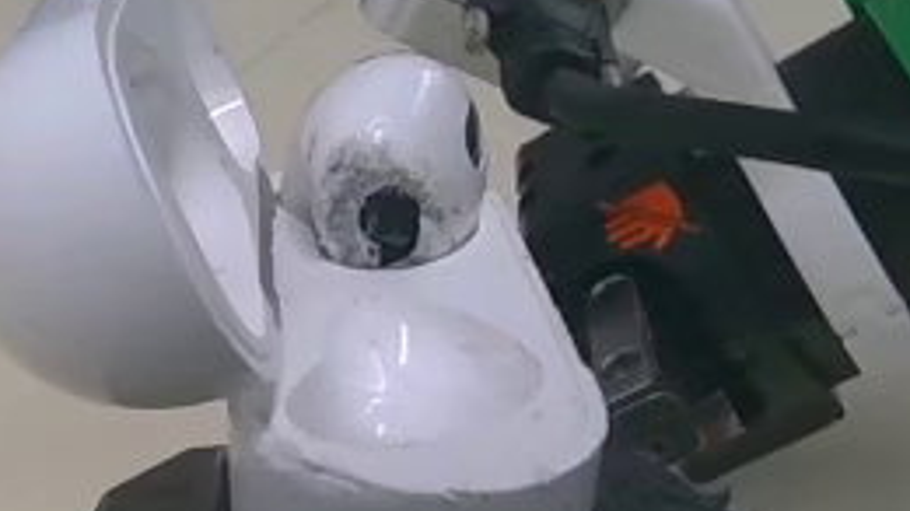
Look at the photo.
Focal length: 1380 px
Would the lid appear on the left or right if this photo were shown unmirrored?
A: right
B: left
-> B
Is pulling the lid to the left in the photo a way to move it away from the earbud at (390,159)?
A: no
B: yes
-> B
